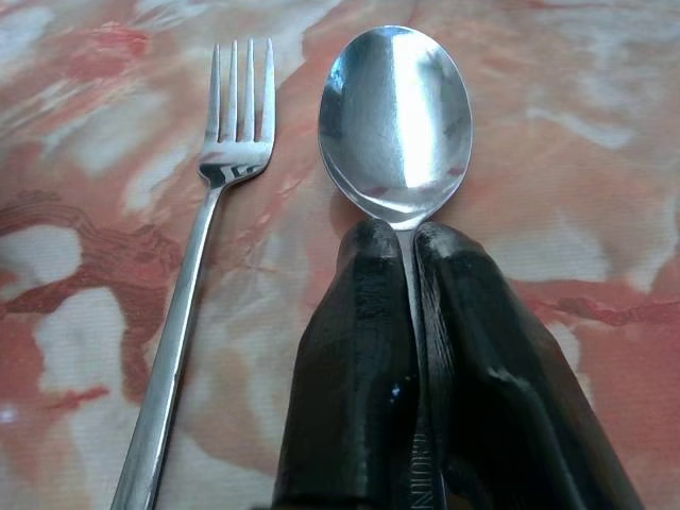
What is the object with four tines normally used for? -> Spearing and eating food
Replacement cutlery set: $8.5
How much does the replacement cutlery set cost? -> $8.5
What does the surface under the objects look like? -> Marbled red, orange and white
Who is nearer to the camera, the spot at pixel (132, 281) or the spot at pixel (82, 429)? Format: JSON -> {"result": "spot at pixel (82, 429)"}
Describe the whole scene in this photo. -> A shiny metal fork and a metal spoon lie side by side on a surface with a marbled red, orange and white pattern. Two black gripper fingers reach in from the bottom edge, on either side of the spoon's handle.
